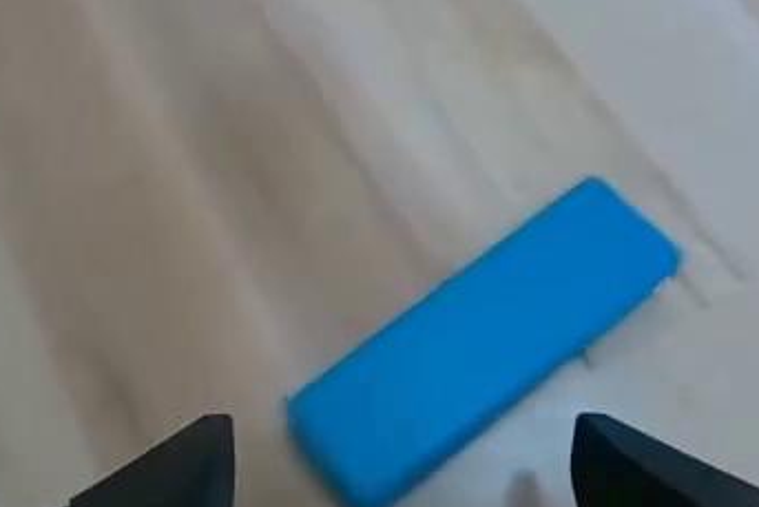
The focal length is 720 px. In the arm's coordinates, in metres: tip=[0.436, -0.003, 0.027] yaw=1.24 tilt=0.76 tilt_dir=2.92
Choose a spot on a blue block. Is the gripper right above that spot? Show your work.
Blue block: pixel (485, 344)
Going straight down, the gripper lands at: (404, 466)
Offset right in the image ≈ 0.015 m
Offset up in the image ≈ 0.021 m
Image right, in the arm's axes = (cos(yaw), sin(yaw)) = (cos(1.24), sin(1.24)) = (0.325, 0.946)
Image up, in the arm's axes = (-sin(yaw), cos(yaw)) = (-0.946, 0.325)
Move = offset right × image right + offset up × image up = 0.015 × (0.325, 0.946) + 0.021 × (-0.946, 0.325) = (-0.015, 0.021) m
New position = tip + move = (0.436, -0.003) + (-0.015, 0.021) = (0.421, 0.018) m
Length of the move = √((-0.015)² + 0.021²) = 0.026 m
Lined up (within 0.02 m)? 0.026 ≥ 0.02, so no
